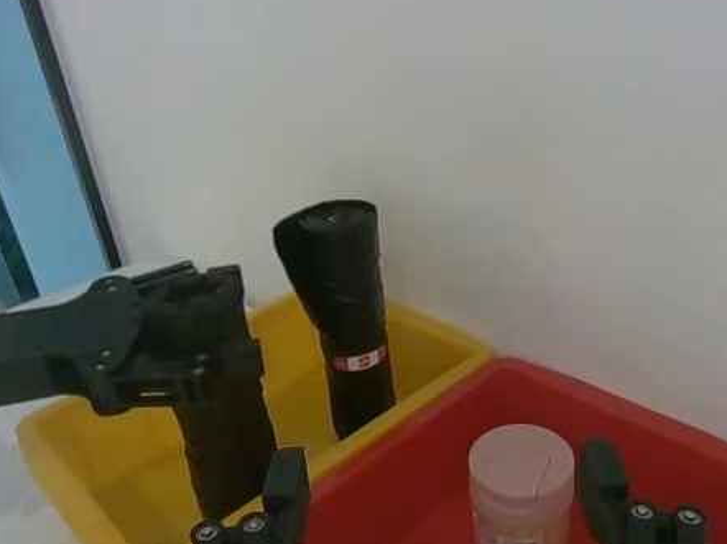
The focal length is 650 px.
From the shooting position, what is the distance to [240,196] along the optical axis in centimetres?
59.4

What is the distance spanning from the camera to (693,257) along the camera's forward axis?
0.29 m

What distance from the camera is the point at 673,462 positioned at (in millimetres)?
312

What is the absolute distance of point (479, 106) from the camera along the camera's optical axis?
355 mm

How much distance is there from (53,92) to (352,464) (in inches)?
27.49

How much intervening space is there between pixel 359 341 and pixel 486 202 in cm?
11.1

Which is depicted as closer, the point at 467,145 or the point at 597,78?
the point at 597,78

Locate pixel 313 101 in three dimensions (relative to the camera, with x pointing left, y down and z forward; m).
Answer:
(0.034, -0.119, 0.465)

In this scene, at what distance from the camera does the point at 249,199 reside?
586 mm

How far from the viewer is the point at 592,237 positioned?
32.8 centimetres

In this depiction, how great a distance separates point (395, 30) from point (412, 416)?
0.22m

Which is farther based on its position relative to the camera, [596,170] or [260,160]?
[260,160]

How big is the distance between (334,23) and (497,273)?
18.8 cm

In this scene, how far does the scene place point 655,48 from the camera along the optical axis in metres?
0.27

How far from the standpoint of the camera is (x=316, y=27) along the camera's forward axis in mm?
434

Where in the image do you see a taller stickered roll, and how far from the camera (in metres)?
[341,295], 0.373 metres

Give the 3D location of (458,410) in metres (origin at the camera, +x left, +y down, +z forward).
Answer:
(-0.054, 0.079, 0.364)

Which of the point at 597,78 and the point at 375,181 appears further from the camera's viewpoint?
the point at 375,181
